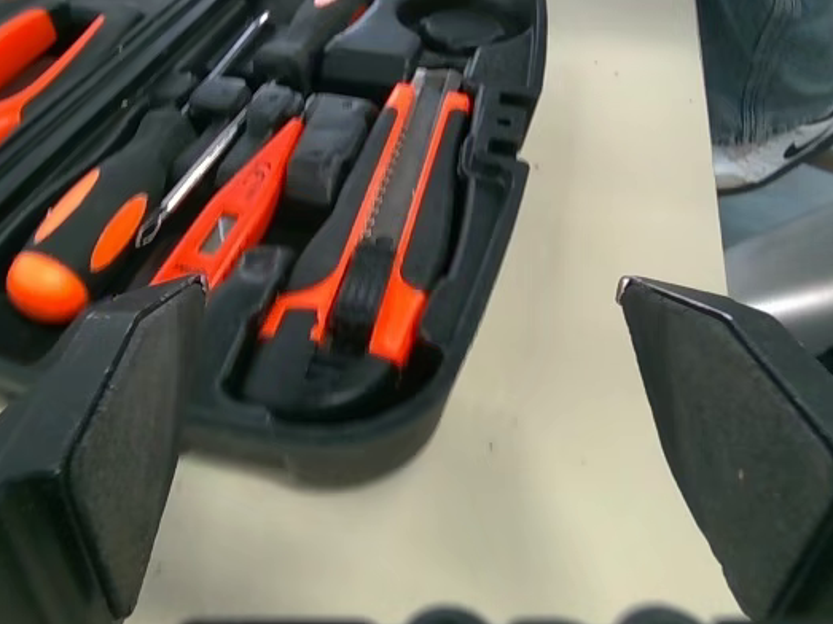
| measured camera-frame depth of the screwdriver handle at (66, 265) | 17.0 centimetres |
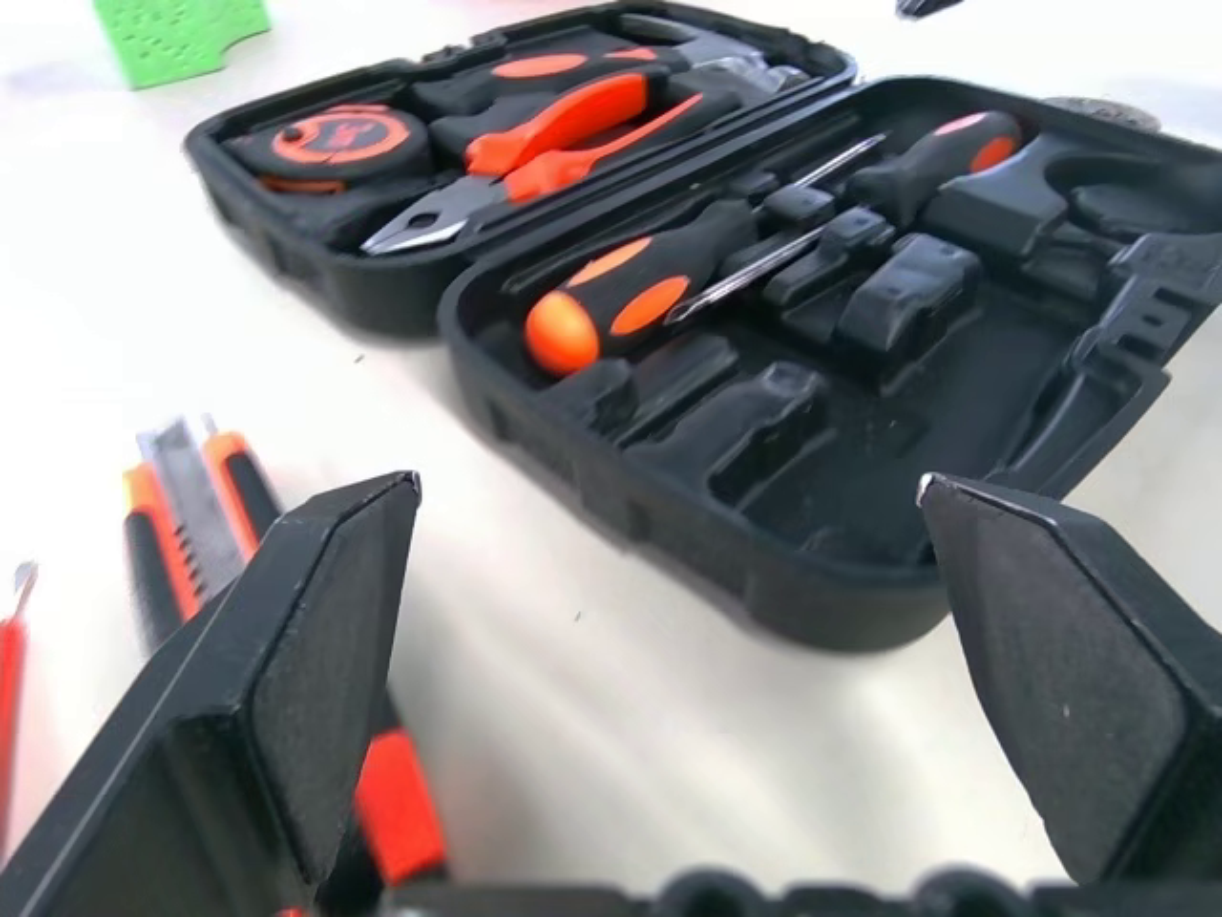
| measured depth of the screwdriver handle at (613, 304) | 19.5 centimetres |
